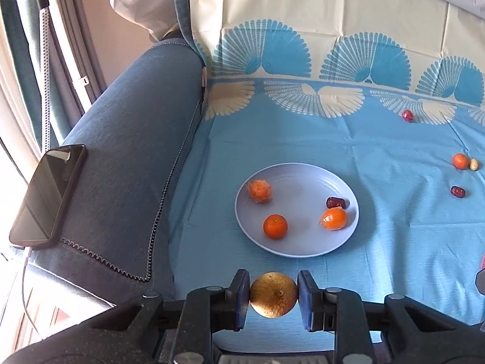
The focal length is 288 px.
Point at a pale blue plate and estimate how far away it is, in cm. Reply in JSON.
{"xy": [303, 248], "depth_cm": 42.4}
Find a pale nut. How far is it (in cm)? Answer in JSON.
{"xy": [474, 164], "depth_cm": 54.6}
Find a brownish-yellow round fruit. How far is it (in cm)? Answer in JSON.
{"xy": [273, 295], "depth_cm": 13.1}
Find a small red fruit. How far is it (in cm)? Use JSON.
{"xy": [407, 115], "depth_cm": 65.0}
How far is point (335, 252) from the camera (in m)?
0.428
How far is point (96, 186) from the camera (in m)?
0.312
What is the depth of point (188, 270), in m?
0.386
